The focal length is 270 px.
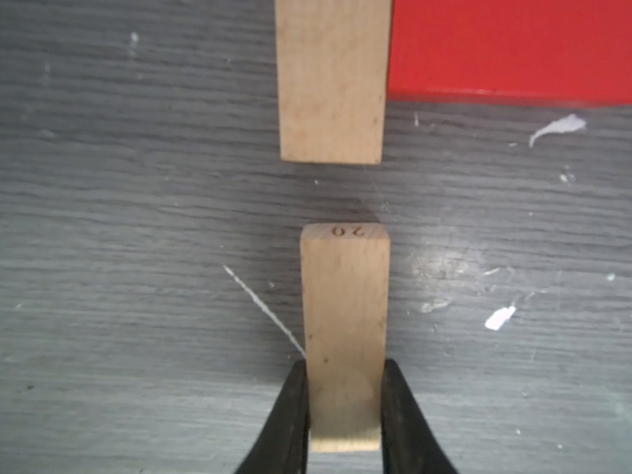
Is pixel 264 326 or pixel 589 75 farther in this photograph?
pixel 264 326

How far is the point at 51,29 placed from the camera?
2.79 inches

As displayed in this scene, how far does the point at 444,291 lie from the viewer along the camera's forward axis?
0.087m

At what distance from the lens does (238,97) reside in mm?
72

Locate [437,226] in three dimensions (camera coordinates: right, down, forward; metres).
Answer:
(0.039, -0.003, 0.080)

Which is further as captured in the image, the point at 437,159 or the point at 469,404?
the point at 469,404

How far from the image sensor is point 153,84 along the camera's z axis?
0.240 ft

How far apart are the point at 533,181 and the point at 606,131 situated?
0.075ft

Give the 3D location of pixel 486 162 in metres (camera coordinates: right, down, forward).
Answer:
(0.050, -0.021, 0.073)

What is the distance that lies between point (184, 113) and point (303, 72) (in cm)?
3.8

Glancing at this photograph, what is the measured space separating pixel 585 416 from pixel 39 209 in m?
0.210

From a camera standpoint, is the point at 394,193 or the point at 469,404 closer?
the point at 394,193

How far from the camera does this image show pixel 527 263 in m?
0.082

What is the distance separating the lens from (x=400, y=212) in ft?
0.261

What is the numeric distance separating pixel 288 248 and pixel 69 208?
6.6cm

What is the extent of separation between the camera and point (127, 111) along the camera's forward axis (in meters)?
0.076

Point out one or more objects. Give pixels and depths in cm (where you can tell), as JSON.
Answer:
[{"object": "tan block", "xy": [345, 312]}, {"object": "red block", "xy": [519, 49], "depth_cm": 5.3}]

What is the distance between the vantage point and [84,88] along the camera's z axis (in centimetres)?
7.5
